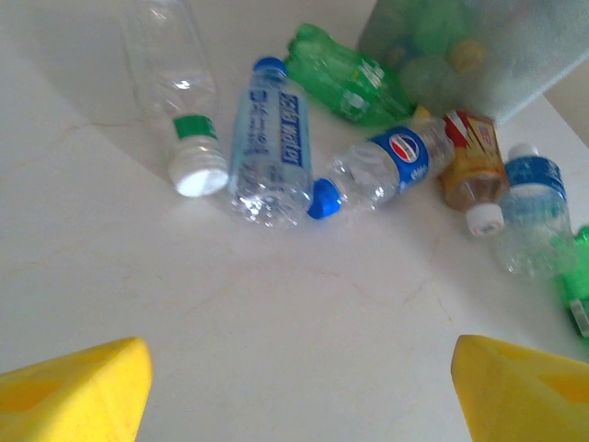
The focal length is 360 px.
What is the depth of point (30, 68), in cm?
28.3
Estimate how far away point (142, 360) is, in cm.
9.1
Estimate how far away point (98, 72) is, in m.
0.304
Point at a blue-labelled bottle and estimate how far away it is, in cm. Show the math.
Pixel: (271, 184)
Edge pixels: (233, 138), (309, 145)
Size in the image = sqrt((309 - 233)^2 + (145 - 138)^2) = 76 px
Real size ≈ 5.5 cm
Depth = focal length * real size / size in the image = 360 * 5.5 / 76 = 26.1 cm
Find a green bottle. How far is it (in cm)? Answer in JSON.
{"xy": [363, 92], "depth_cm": 34.4}
